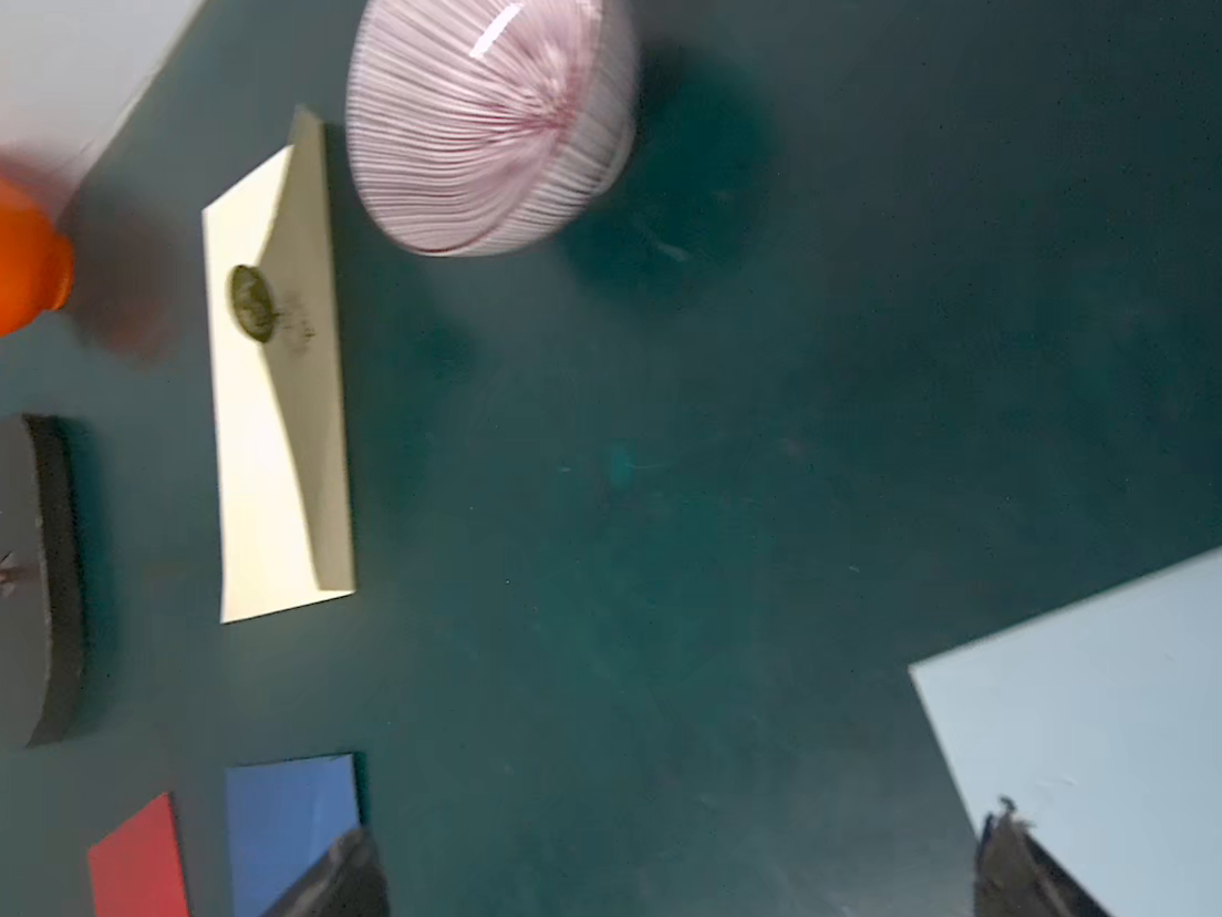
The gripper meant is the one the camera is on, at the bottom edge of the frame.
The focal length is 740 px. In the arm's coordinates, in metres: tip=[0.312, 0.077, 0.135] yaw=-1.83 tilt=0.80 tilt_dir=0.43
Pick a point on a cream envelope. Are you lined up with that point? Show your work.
Cream envelope: pixel (280, 398)
Spot straight below the gripper: (928, 709)
Gap right in the picture ≈ -0.251 m
Gap up in the picture ≈ 0.098 m
Picture right, in the arm's axes = (cos(yaw), sin(yaw)) = (cos(-1.83), sin(-1.83)) = (-0.256, -0.967)
Picture up, in the arm's axes = (-sin(yaw), cos(yaw)) = (0.967, -0.256)
Move = gap right * picture right + gap up * picture up = -0.251 * (-0.256, -0.967) + 0.098 * (0.967, -0.256) = (0.159, 0.218) m
New position = tip + move = (0.312, 0.077) + (0.159, 0.218) = (0.471, 0.295) m
Distance to move = sqrt(0.159^2 + 0.218^2) = 0.270 m
Lined up (within 0.02 m)? 0.270 >= 0.02, so no
